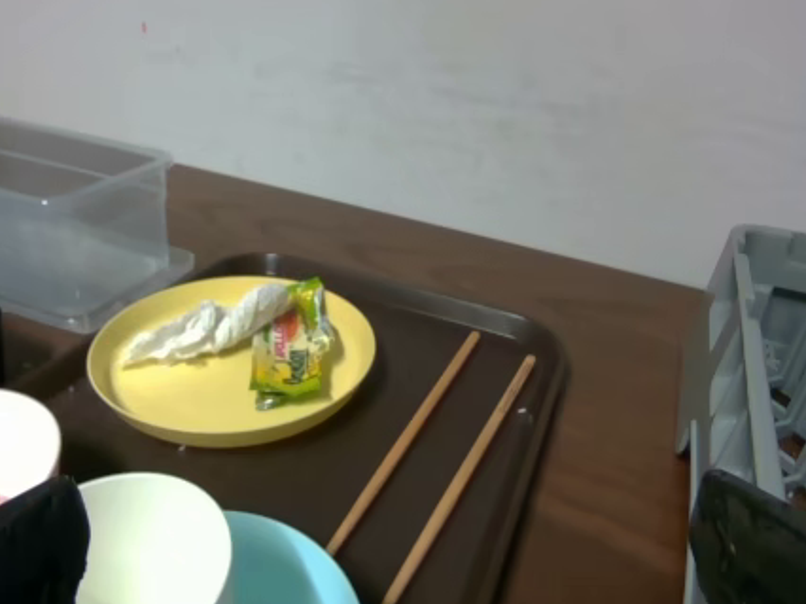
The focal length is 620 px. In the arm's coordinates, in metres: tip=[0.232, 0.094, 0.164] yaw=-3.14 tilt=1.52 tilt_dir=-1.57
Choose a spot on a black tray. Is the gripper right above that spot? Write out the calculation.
Black tray: pixel (292, 479)
Spot straight below the gripper: below the image
Offset right in the image ≈ -0.043 m
Offset up in the image ≈ 0.182 m
Image right, in the arm's axes = (cos(yaw), sin(yaw)) = (cos(-3.14), sin(-3.14)) = (-1.000, -0.002)
Image up, in the arm's axes = (-sin(yaw), cos(yaw)) = (0.002, -1.000)
Move = offset right · image right + offset up · image up = -0.043 · (-1.000, -0.002) + 0.182 · (0.002, -1.000) = (0.043, -0.182) m
New position = tip + move = (0.232, 0.094) + (0.043, -0.182) = (0.275, -0.088) m
Length of the move = √(0.043² + (-0.182)²) = 0.187 m
Lined up (within 0.02 m)? 0.187 ≥ 0.02, so no
